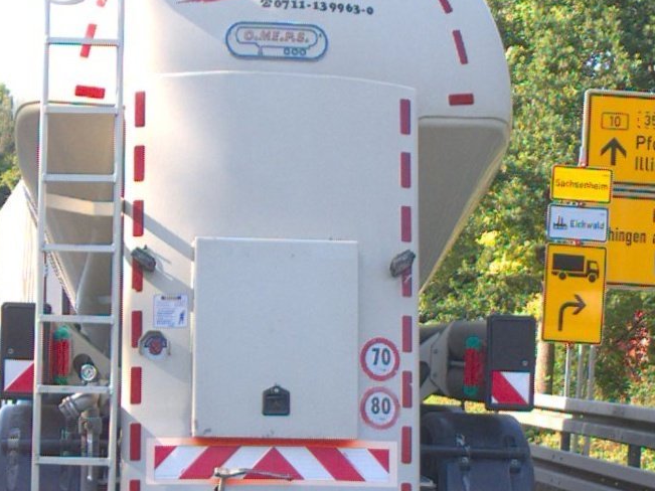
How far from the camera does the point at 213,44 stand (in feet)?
24.3

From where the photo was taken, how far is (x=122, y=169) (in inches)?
297

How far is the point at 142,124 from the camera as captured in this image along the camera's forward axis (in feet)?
24.4

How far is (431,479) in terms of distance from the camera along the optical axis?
7.97 metres

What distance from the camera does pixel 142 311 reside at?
7267mm

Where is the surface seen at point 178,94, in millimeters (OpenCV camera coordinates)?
(-674, -651, 7403)

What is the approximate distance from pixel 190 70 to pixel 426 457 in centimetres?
229

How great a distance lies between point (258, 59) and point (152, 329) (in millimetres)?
1261

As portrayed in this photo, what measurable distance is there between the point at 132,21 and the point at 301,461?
81.5 inches

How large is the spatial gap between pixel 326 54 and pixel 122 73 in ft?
3.06

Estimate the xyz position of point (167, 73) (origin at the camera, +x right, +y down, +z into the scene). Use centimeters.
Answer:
(-72, -74, 741)

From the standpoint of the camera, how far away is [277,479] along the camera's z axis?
7.07 metres

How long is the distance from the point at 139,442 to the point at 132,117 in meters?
1.42

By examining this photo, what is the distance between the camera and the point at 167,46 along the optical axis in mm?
7455

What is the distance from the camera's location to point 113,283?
27.4 ft

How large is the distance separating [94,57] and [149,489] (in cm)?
192

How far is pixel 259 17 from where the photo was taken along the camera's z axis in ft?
24.6

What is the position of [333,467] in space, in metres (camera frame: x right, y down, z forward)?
(0.03, 0.93, 7.10)
